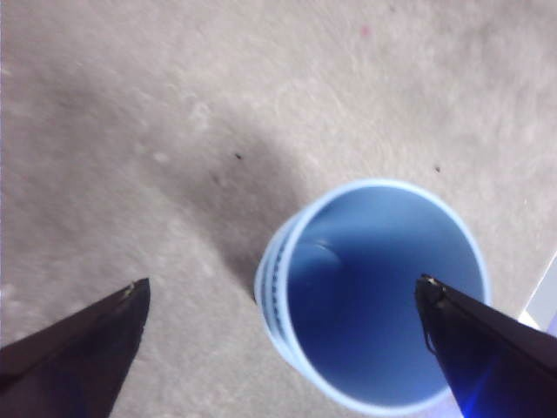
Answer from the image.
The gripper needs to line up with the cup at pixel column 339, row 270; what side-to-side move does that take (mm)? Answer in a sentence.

Measured left/right from the fingertips, the cup at pixel column 339, row 270 sits 39 mm to the right.

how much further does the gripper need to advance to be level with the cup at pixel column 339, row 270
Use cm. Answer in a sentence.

The forward offset of the cup at pixel column 339, row 270 from the gripper's fingertips along the tool axis is 13.1 cm.

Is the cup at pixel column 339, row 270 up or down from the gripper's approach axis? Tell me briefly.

The gripper should go down.

